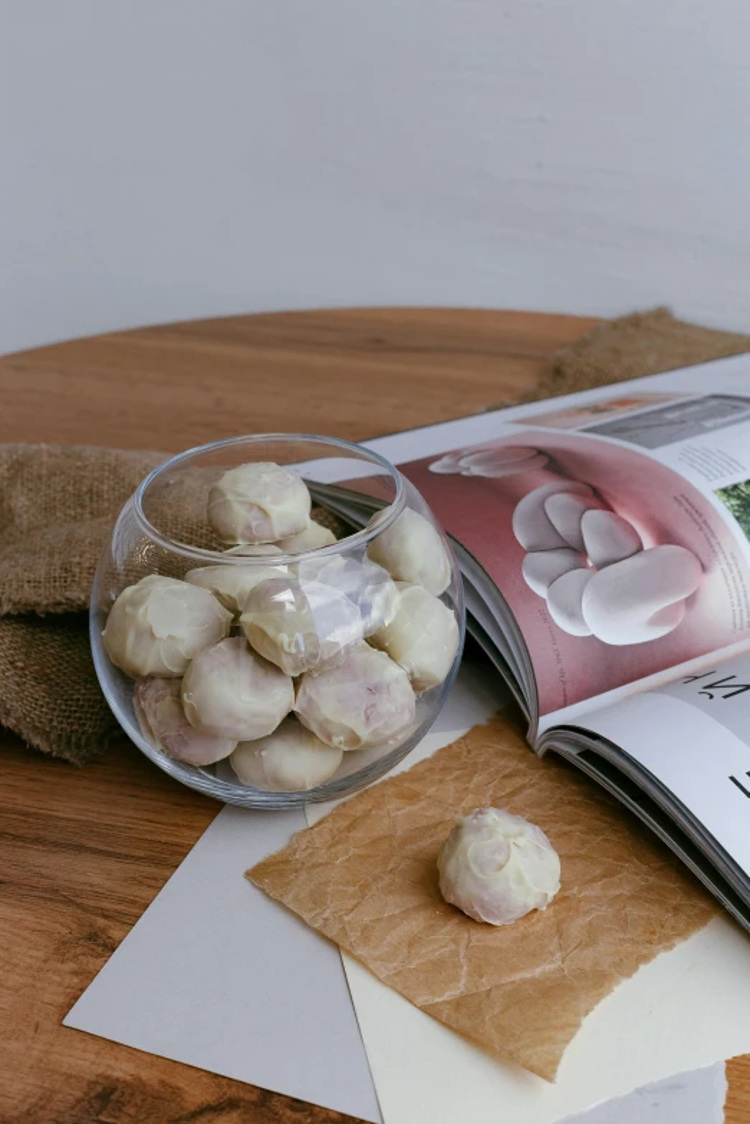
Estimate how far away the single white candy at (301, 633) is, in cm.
48.9
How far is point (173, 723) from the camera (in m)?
0.519
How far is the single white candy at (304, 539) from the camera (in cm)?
58.6
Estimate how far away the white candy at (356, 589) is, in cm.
50.8
